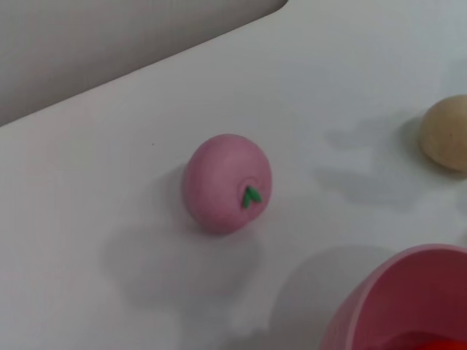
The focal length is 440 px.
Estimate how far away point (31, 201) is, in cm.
32.0
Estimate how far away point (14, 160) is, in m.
0.34
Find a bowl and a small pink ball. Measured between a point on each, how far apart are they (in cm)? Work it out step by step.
Bowl: at (422, 308), depth ≈ 25.0 cm
Small pink ball: at (229, 167), depth ≈ 28.5 cm
Difference across the image ≈ 13.3 cm
Depth difference = 28.5 − 25.0 = 3.5 cm
Straight-line distance = √(difference across the image² + depth difference²) = √(13.3² + 3.5²) = 13.8 cm
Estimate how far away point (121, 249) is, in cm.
30.4
